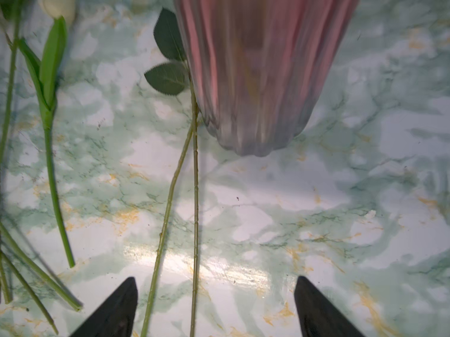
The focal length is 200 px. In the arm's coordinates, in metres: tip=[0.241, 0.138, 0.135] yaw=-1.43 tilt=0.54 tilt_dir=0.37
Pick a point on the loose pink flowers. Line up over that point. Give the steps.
Loose pink flowers: at (194, 184)
Where the gripper would land: (226, 231)
Offset right in the image ≈ -0.036 m
Offset up in the image ≈ 0.047 m
Image right, in the arm's axes = (cos(yaw), sin(yaw)) = (cos(-1.43), sin(-1.43)) = (0.140, -0.990)
Image up, in the arm's axes = (-sin(yaw), cos(yaw)) = (0.990, 0.140)
Move = offset right * image right + offset up * image up = -0.036 * (0.140, -0.990) + 0.047 * (0.990, 0.140) = (0.041, 0.042) m
New position = tip + move = (0.241, 0.138) + (0.041, 0.042) = (0.282, 0.180) m
Distance to move = sqrt(0.041^2 + 0.042^2) = 0.059 m
Already lined up (within 0.02 m)? 0.059 >= 0.02, so no
